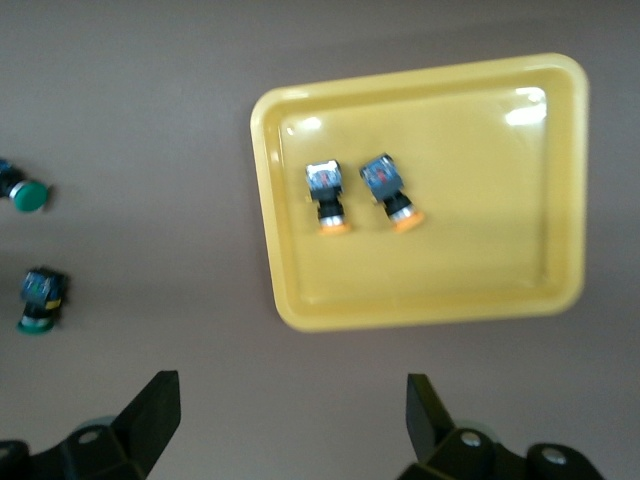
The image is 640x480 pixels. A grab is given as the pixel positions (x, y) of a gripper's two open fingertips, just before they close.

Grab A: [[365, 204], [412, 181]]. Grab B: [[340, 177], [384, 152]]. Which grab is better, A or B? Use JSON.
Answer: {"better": "A", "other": "blocked"}

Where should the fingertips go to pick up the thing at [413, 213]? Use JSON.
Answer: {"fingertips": [[367, 205], [411, 179]]}

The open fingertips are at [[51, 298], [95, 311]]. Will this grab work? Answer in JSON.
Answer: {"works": false, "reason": "finger_hits_object"}

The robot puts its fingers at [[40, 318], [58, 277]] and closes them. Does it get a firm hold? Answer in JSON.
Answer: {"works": false, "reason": "too_narrow"}

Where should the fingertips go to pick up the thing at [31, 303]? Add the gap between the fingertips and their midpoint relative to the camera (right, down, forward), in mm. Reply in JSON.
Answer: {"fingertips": [[18, 290], [79, 307]], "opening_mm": 82, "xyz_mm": [-348, 73, 488]}

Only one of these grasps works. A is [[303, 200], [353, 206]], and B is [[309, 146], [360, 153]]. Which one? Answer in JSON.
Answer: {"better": "A", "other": "slips"}

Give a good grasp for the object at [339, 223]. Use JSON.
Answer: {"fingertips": [[304, 200], [352, 193]]}

